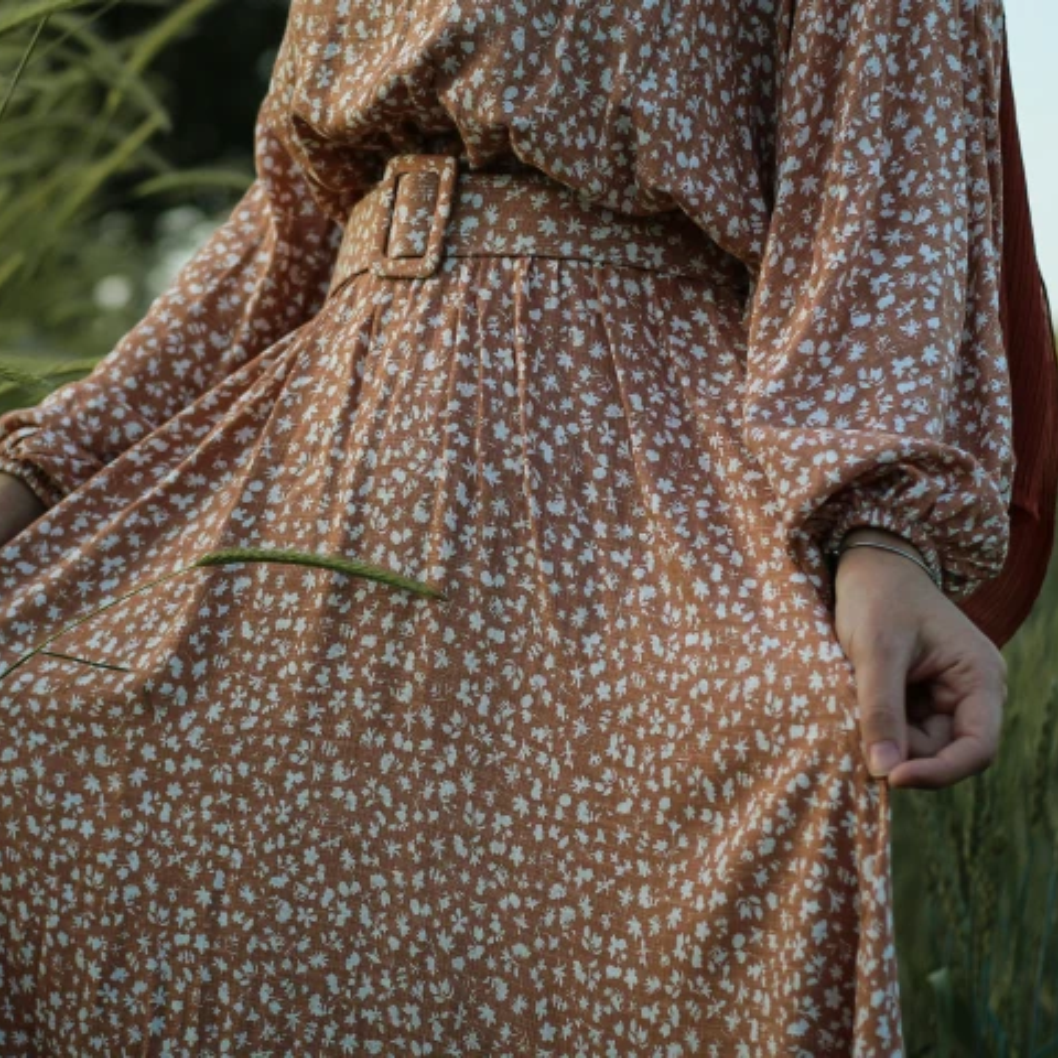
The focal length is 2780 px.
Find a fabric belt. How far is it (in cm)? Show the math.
Pixel: (512, 225)
Opposite edges: (353, 212), (741, 261)
Size in pixels = √((741 − 353)² + (261 − 212)²) = 391 px
True size ≈ 23.5 cm
Depth = focal length × true size / size in pixels = 2780 × 23.5 / 391 = 167.1 cm
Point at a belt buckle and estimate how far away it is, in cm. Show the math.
Pixel: (437, 214)
Opposite edges: (404, 278), (428, 155)
Size in pixels = √((428 − 404)² + (278 − 155)²) = 125 px
True size ≈ 7.6 cm
Depth = focal length × true size / size in pixels = 2780 × 7.6 / 125 = 169.0 cm
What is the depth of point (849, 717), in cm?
139.6
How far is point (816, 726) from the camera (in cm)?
141.2
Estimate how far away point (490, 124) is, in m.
1.630
